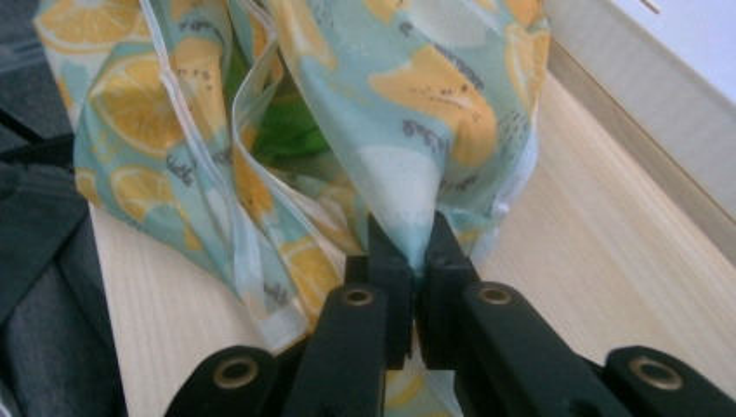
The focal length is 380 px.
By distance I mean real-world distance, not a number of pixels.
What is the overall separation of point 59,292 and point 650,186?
10.66 inches

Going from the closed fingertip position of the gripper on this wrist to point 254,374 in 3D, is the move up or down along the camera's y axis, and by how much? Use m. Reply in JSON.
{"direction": "down", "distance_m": 0.018}

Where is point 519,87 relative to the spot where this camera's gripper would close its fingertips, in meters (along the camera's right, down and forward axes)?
(0.037, -0.043, 0.000)

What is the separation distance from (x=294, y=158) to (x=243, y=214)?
0.177ft

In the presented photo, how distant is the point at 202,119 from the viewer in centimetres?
11.5

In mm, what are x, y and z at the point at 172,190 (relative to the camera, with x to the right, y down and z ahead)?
(-60, -6, 116)

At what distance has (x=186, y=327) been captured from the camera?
0.14 m

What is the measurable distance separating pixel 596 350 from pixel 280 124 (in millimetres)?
145

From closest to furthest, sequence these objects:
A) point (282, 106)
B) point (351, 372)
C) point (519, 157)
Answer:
point (351, 372) → point (519, 157) → point (282, 106)

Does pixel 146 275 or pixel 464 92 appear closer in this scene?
pixel 464 92

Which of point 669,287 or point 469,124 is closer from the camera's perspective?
point 469,124

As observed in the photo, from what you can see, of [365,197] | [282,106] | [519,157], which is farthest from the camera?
[282,106]

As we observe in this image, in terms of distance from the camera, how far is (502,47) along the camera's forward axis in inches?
4.54

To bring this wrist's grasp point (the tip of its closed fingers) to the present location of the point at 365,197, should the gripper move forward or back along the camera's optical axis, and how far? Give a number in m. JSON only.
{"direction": "back", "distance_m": 0.024}

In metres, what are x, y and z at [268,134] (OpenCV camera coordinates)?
(-0.038, -0.028, 0.145)

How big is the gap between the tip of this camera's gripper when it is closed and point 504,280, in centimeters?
6.2

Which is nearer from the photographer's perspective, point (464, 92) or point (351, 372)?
point (351, 372)

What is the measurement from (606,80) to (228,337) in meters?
0.22

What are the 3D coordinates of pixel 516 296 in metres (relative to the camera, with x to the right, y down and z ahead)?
(0.028, 0.016, 0.070)

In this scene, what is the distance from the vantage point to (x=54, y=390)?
0.15m

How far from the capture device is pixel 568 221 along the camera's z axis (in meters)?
0.16

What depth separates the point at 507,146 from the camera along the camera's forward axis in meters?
0.11

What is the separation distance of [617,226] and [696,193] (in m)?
0.04

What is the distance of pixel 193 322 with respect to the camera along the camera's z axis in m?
0.14

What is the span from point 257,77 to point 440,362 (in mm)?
91

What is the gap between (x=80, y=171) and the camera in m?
0.12

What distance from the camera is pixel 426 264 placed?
0.08 meters
